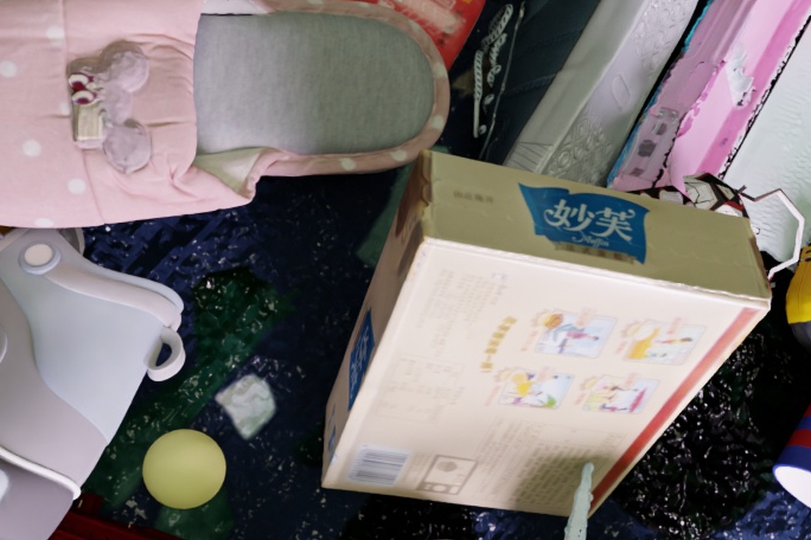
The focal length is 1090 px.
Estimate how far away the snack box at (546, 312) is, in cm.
52.1
